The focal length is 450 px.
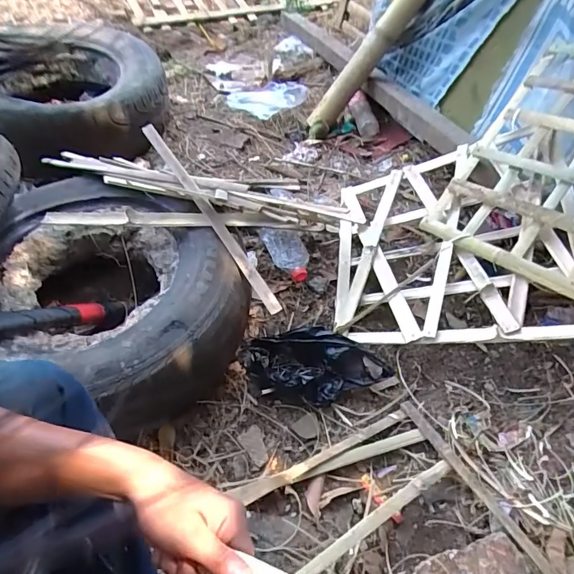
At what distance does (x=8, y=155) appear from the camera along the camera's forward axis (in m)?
0.830

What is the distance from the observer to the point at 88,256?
971 millimetres

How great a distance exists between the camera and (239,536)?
0.350m

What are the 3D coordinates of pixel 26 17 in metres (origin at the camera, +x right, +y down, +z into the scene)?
(-1.006, -1.040, 1.747)

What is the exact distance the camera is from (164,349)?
0.705m

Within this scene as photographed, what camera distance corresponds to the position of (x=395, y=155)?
4.926ft

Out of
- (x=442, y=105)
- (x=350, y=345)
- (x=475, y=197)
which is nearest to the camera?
(x=350, y=345)

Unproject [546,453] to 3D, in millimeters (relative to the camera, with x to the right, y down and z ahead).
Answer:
(469, 301, 820)

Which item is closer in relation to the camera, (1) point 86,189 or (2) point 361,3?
(1) point 86,189

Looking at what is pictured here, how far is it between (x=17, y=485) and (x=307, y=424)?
555 mm

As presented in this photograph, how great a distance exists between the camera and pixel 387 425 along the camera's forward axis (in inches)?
33.27

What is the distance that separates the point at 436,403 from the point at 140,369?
56.0 centimetres

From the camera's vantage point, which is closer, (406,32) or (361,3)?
(406,32)

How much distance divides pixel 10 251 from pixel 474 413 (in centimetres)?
98.6

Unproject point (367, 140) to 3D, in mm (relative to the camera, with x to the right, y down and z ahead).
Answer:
(277, -506, 1569)

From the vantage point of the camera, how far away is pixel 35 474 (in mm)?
360

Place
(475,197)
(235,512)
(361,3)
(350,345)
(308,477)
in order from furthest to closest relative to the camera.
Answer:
(361,3) > (475,197) > (350,345) > (308,477) > (235,512)

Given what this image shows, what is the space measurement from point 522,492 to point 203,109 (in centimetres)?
153.4

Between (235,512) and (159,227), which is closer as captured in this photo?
(235,512)

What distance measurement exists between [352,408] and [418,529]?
0.232 metres

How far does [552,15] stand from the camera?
3.802 ft

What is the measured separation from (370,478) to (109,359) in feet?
1.589

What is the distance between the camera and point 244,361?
92.5cm
